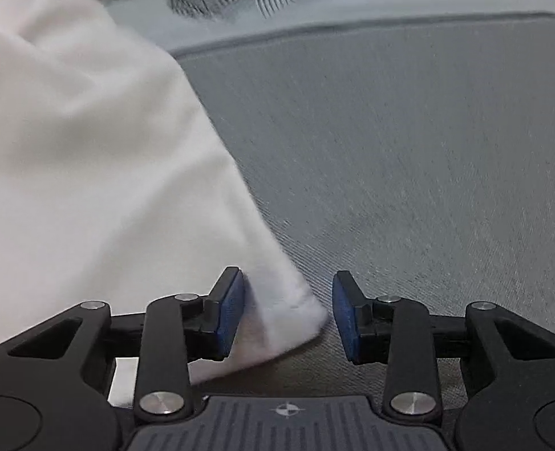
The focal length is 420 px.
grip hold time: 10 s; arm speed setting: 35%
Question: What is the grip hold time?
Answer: 10 s

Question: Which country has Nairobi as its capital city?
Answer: Nairobi is the capital city of Kenya.

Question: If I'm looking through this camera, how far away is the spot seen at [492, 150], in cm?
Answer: ~20.3 cm

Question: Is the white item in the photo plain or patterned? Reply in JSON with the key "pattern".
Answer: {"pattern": "plain"}

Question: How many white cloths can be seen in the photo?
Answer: Just one

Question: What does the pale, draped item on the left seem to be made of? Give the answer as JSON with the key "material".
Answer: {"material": "fabric"}

